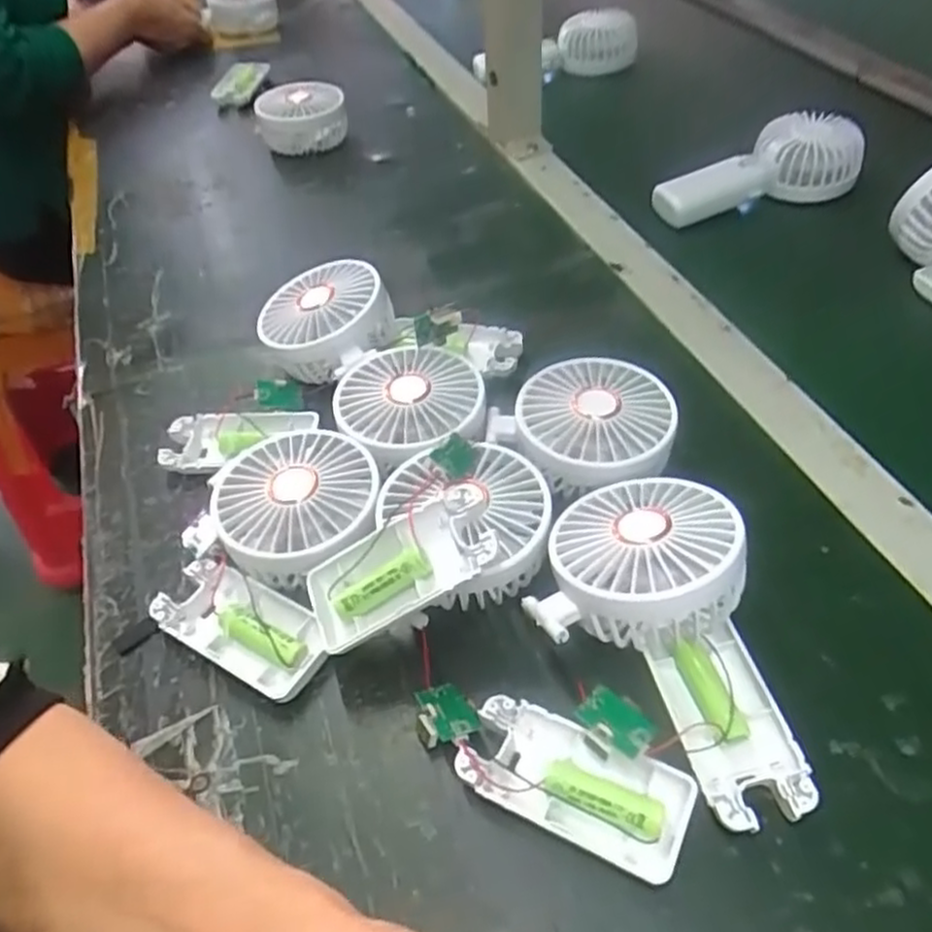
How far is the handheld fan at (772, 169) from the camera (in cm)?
63.0
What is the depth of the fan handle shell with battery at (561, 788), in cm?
31.2
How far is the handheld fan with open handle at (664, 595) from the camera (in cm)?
33.4
